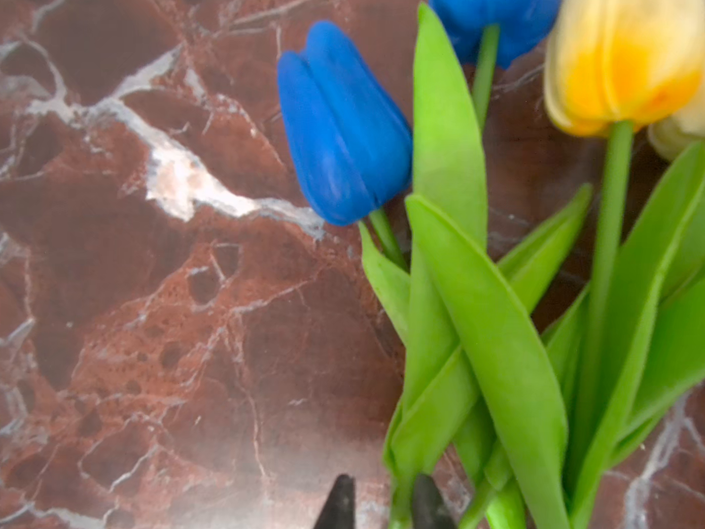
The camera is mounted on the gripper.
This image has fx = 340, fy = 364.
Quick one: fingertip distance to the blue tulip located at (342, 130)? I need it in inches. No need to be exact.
Approximately 4 inches.
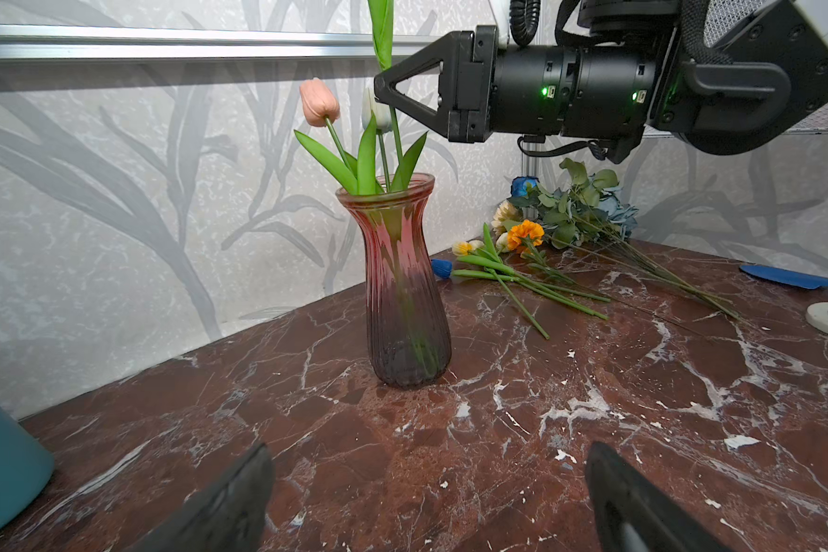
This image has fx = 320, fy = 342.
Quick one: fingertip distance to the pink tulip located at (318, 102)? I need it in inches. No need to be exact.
Approximately 12 inches.
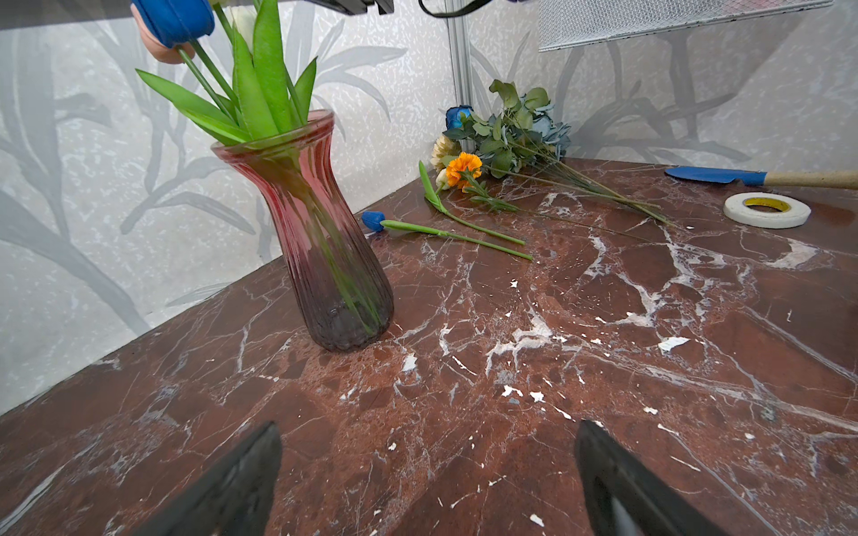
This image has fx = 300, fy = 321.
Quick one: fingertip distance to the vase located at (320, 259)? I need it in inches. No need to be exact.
Approximately 9 inches.
